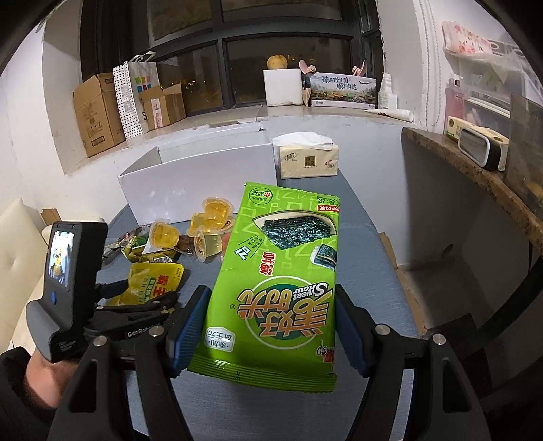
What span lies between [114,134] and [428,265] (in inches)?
69.15

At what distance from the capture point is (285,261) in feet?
0.404

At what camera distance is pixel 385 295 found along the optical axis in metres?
0.214

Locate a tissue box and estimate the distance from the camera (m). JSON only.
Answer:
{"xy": [307, 158], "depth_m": 0.433}

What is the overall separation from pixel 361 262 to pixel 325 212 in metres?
0.151

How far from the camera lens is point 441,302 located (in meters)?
0.738

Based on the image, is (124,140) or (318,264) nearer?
(318,264)

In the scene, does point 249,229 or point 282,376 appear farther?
point 249,229

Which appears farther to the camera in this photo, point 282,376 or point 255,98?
point 255,98

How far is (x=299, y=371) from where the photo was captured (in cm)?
8.6

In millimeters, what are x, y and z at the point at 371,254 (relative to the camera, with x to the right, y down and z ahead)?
(145, 27, 266)

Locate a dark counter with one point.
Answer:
(475, 176)

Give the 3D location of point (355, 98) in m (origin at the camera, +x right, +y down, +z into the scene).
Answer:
(0.378, -0.587, 0.705)

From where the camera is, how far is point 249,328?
0.098 metres

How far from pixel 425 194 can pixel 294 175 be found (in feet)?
1.960

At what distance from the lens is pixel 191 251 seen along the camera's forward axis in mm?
292

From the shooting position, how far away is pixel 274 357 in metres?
0.089

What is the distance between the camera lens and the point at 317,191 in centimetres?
41.3

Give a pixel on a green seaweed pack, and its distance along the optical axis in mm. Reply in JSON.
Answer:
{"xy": [282, 258], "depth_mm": 125}

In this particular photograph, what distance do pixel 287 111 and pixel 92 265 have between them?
0.687 meters
